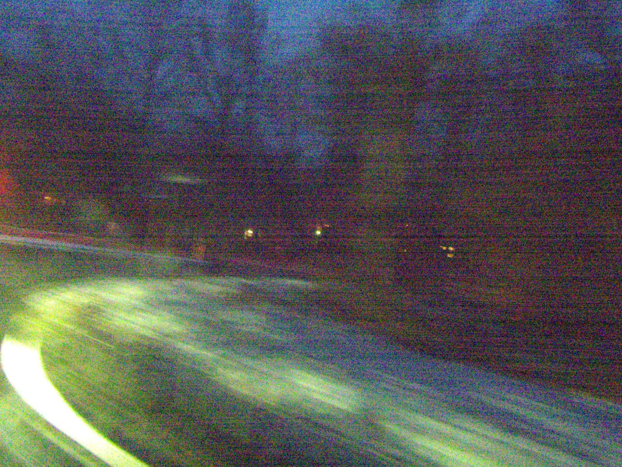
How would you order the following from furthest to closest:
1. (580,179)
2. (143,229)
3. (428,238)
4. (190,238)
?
(143,229) → (580,179) → (190,238) → (428,238)

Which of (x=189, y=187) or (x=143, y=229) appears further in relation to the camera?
(x=143, y=229)

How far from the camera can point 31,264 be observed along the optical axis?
10661 millimetres

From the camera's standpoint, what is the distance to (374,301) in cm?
655

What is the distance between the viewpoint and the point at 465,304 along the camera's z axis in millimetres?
10068

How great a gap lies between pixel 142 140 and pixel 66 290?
26356 millimetres

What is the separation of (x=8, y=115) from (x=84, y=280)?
27.2 m

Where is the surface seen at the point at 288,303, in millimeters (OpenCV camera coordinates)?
(-423, 1256, 7096)

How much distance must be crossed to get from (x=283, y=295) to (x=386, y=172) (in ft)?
10.6

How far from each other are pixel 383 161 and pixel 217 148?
25.0m

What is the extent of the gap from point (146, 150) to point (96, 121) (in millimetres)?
9539

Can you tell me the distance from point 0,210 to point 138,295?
38.6m

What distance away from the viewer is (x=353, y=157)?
746 centimetres

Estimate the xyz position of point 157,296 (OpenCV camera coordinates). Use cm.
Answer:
(-265, 105, 658)

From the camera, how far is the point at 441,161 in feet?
19.0

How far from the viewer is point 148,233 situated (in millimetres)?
28990

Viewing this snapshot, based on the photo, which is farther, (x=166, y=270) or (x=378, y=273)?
(x=166, y=270)

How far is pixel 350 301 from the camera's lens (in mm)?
6843

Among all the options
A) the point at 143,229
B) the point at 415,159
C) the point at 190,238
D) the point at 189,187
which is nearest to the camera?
the point at 415,159

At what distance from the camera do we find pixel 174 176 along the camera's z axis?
7361mm

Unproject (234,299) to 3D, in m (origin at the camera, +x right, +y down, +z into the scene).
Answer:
(-1.46, 1.22, 7.33)

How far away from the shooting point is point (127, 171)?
29.7 meters
